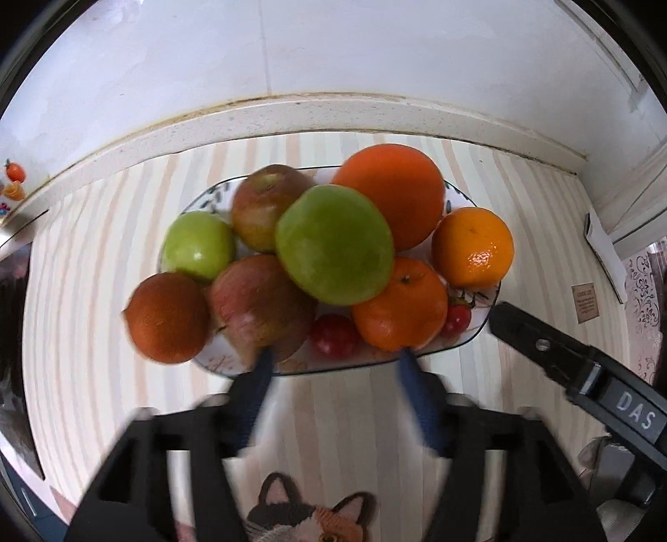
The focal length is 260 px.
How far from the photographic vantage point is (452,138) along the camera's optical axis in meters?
0.265

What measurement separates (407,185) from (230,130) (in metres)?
0.209

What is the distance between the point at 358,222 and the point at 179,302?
0.329 ft

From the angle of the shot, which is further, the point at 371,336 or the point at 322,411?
the point at 322,411

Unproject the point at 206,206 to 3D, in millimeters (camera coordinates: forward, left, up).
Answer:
(187, 107, 64)

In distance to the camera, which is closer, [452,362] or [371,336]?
[371,336]

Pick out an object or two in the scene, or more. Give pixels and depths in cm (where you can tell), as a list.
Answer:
- green stem (472, 299)
- striped counter (84, 292)
- tiled back wall (334, 63): 17.6 cm
- red cherry tomato (334, 336): 15.2 cm
- patterned plate (476, 327): 16.8 cm
- cat-picture mat (309, 513)

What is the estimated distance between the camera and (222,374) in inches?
5.81

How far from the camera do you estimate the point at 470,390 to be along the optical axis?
179mm

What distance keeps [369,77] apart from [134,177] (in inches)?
11.54

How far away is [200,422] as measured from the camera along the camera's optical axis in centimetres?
6.3

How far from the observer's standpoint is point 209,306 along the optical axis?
132mm

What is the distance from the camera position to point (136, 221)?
20.5cm

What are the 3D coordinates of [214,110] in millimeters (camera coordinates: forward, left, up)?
(200, 125, 180)

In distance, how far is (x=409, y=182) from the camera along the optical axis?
0.459 ft

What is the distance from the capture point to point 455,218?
0.162 m

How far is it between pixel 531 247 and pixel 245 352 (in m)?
0.298

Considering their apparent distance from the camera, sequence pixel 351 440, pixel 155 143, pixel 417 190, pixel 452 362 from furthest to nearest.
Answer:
pixel 155 143 > pixel 452 362 > pixel 351 440 > pixel 417 190
